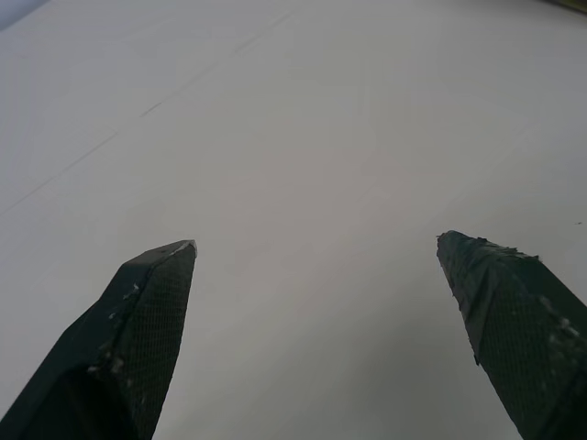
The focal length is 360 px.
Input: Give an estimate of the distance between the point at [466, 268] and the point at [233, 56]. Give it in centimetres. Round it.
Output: 29 cm
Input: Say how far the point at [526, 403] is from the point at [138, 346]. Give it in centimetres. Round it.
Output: 7 cm
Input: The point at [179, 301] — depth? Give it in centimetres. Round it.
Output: 9 cm
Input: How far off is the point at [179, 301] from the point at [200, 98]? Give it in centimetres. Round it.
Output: 24 cm
